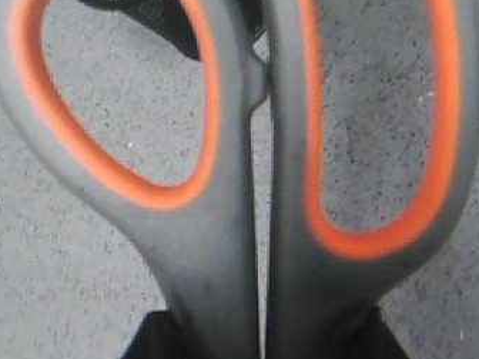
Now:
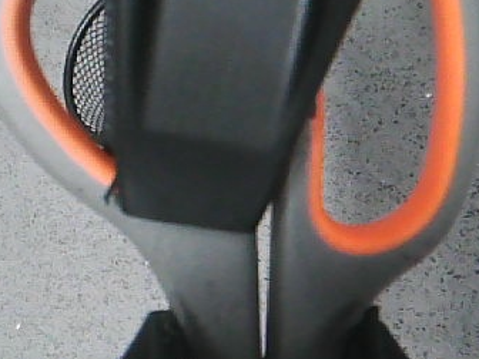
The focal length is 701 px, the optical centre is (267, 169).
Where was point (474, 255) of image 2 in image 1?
hidden
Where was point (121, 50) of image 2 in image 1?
moved
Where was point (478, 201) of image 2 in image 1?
hidden
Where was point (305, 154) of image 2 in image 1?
moved
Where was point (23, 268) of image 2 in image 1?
[1, 154]
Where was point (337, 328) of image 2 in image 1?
on the gripper
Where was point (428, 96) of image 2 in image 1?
out of view
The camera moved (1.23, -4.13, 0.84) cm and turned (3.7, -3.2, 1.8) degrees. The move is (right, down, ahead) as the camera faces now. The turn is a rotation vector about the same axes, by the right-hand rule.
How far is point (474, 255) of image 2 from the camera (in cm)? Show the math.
In image 1: hidden, so can't triangulate
Estimated depth: about 33.4 cm
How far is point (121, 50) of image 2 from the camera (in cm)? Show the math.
In image 1: it moved, so can't triangulate
Estimated depth: about 8.1 cm
